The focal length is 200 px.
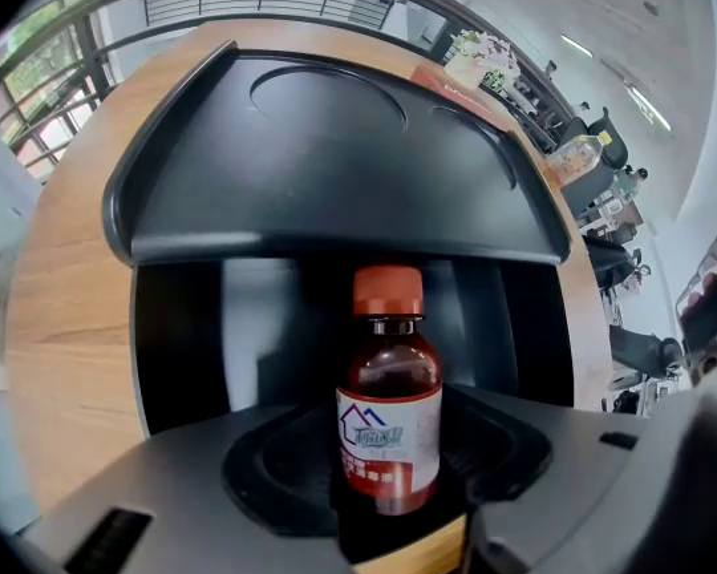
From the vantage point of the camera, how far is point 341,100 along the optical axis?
84 mm

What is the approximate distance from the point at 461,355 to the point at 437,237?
10.8cm

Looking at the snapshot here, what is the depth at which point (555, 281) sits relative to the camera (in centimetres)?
11.4

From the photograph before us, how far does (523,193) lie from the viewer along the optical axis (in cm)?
11.5

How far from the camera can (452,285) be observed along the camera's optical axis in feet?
0.492

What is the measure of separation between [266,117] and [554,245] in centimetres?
19.8

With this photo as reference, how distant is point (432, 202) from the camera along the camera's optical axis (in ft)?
0.268

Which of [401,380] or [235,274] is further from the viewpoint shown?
[235,274]

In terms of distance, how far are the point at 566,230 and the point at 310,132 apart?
0.185 meters

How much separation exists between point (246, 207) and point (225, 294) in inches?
2.54

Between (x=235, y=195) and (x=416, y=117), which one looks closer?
(x=235, y=195)

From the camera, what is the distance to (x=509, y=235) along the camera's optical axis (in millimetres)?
93

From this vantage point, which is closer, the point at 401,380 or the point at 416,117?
the point at 401,380

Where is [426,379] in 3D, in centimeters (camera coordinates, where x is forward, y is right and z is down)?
(7.0, 2.6, 3.6)

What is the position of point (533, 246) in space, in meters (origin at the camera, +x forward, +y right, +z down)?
(0.100, 0.112, -0.026)

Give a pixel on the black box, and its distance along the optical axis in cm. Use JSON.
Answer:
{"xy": [274, 327], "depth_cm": 10.8}

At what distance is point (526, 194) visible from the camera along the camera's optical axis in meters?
0.116

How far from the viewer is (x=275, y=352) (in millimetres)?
105

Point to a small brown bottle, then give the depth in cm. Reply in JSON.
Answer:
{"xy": [388, 420], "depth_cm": 6.9}
